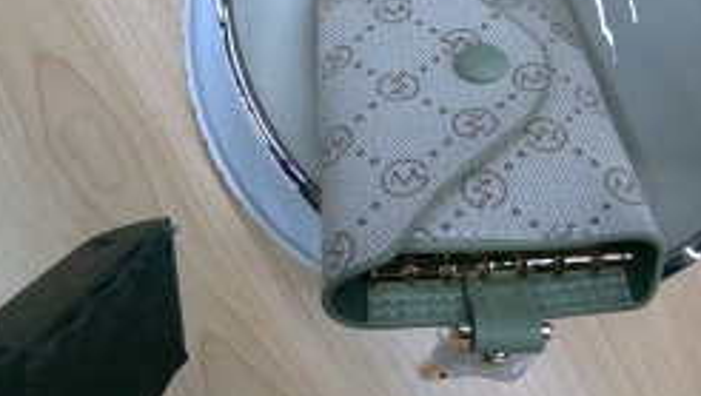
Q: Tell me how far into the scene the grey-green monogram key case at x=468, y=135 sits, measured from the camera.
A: Approximately 112 millimeters.
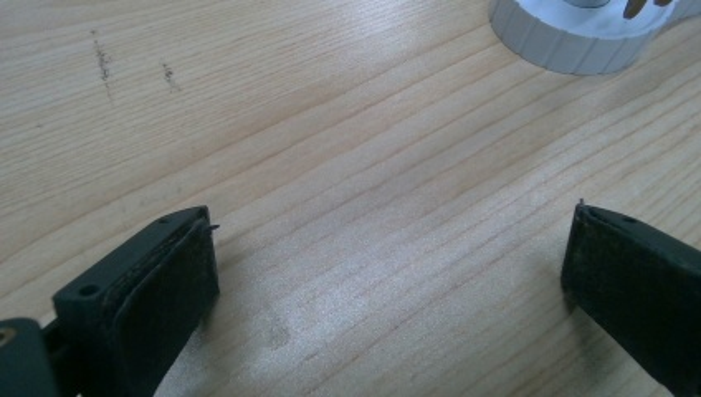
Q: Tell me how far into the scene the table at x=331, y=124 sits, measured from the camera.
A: Approximately 119 millimeters.
